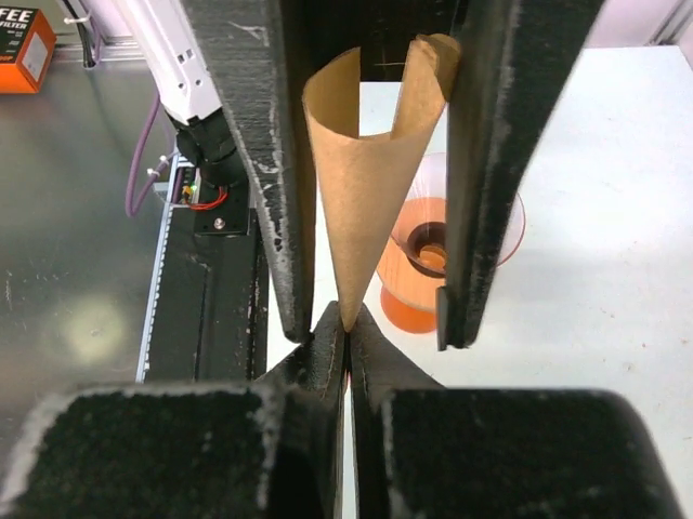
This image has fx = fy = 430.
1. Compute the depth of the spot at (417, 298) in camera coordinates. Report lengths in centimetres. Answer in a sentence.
In camera coordinates, the spot at (417, 298) has a depth of 38.3 centimetres.
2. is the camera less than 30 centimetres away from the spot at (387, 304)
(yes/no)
No.
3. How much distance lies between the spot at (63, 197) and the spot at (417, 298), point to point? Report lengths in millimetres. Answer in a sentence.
A straight line from the spot at (63, 197) to the spot at (417, 298) would be 535 millimetres long.
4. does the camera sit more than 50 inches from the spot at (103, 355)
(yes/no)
No.
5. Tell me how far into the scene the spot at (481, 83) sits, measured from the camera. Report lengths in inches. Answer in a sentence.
The camera sees the spot at (481, 83) at a depth of 3.0 inches.
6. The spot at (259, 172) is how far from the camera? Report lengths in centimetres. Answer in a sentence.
Looking through the camera, the spot at (259, 172) is about 8.3 centimetres away.
